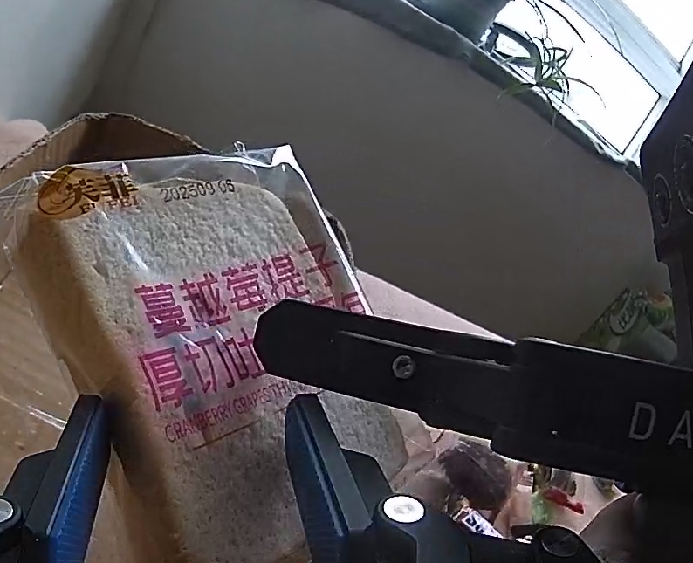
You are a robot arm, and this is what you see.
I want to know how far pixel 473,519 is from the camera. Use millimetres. 268 millimetres
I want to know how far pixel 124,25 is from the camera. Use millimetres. 656 millimetres
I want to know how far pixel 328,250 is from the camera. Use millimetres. 159 millimetres
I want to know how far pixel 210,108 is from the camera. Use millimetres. 753 millimetres
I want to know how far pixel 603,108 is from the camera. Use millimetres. 1678 millimetres
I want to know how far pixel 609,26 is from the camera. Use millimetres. 1478 millimetres
